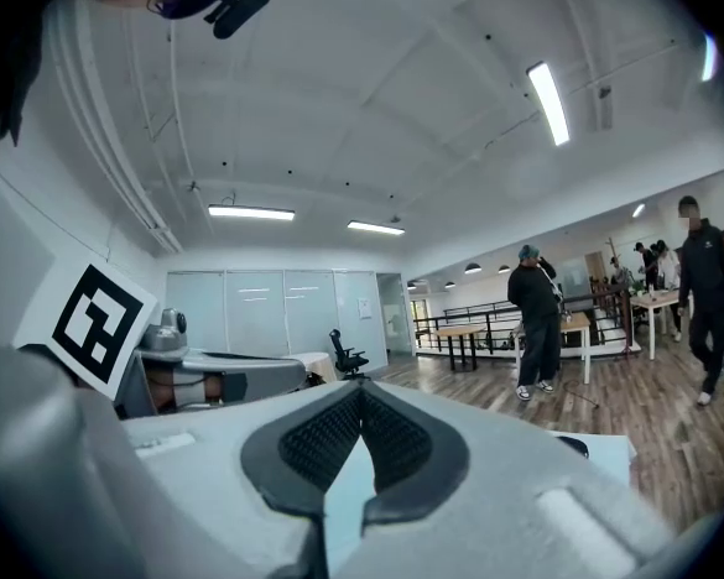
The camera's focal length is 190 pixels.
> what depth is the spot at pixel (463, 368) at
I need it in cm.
The camera is 304.7 cm from the spot at pixel (463, 368).
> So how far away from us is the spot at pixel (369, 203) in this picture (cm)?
It's about 356.1 cm away.
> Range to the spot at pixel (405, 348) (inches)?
Roughly 193.3 in.
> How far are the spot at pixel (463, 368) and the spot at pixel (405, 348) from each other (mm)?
I'd say 1992 mm.
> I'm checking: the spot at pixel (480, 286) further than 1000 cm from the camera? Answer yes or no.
no
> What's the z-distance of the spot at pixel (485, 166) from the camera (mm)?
Looks like 2748 mm.
